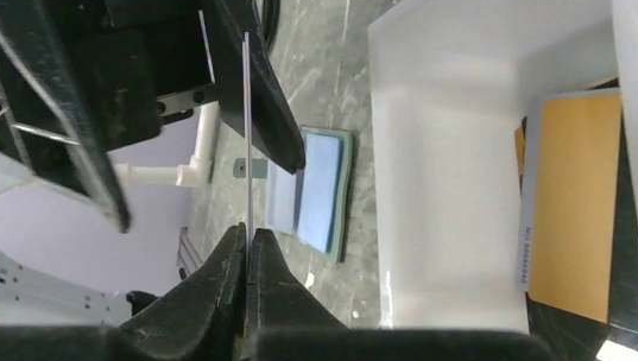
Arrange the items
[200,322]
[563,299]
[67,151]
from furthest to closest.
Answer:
[563,299] → [67,151] → [200,322]

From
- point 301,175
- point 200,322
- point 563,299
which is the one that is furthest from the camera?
point 301,175

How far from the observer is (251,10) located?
0.198m

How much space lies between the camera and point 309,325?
7.8cm

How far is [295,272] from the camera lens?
490mm

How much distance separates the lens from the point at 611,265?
0.657 feet

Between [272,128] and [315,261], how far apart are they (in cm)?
28.2

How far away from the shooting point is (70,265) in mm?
883

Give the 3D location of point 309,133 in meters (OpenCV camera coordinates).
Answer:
(-0.010, -0.042, 0.466)

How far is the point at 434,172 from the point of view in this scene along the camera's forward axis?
0.231m

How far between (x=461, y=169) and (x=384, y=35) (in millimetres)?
69

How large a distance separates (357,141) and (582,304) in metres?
0.220

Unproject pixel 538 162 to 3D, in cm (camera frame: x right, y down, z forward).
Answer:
(9.4, -0.8, 23.1)

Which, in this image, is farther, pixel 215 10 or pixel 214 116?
pixel 214 116

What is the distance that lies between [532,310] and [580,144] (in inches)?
2.90

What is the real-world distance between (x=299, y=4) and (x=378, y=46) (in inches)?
12.27

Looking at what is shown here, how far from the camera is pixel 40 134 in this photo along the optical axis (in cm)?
18.9

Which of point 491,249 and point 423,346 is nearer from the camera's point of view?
point 423,346

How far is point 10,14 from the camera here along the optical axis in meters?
0.164

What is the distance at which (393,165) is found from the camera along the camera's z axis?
0.223 metres

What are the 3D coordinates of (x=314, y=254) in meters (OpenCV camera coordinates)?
(-0.005, 0.065, 0.457)

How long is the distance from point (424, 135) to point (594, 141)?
6.4cm

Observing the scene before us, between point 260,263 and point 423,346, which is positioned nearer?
point 423,346
